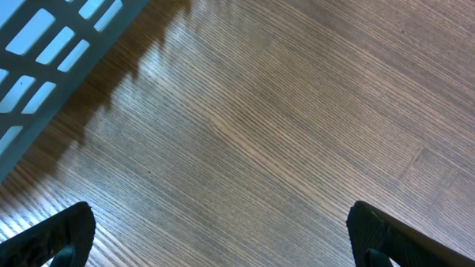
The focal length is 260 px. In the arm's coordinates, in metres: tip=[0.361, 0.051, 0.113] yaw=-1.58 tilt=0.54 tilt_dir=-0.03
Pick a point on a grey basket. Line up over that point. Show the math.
Grey basket: pixel (47, 26)
Where the gripper would land: (220, 177)
Offset right in the picture ≈ -0.095 m
Offset up in the picture ≈ 0.090 m
Picture right, in the arm's axes = (cos(yaw), sin(yaw)) = (cos(-1.58), sin(-1.58)) = (-0.009, -1.000)
Picture up, in the arm's axes = (-sin(yaw), cos(yaw)) = (1.000, -0.009)
Move = offset right · picture right + offset up · picture up = -0.095 · (-0.009, -1.000) + 0.090 · (1.000, -0.009) = (0.091, 0.094) m
New position = tip + move = (0.361, 0.051) + (0.091, 0.094) = (0.452, 0.145) m
Distance to move = √(0.091² + 0.094²) = 0.131 m
Lined up to begin with (within 0.02 m)? 0.131 ≥ 0.02, so no
